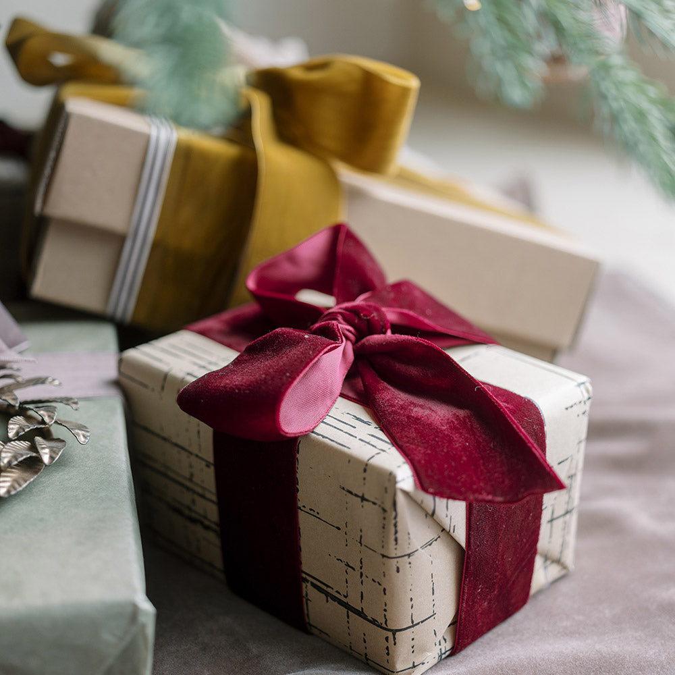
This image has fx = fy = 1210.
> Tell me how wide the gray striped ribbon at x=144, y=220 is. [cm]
1.1 cm
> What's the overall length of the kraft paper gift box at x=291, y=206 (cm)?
24.5 cm
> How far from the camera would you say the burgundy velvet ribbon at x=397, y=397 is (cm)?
42.9 cm
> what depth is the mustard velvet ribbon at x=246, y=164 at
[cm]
51.8 cm
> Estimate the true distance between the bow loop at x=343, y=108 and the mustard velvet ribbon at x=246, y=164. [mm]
50 mm
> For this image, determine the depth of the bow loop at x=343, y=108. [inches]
20.8 in
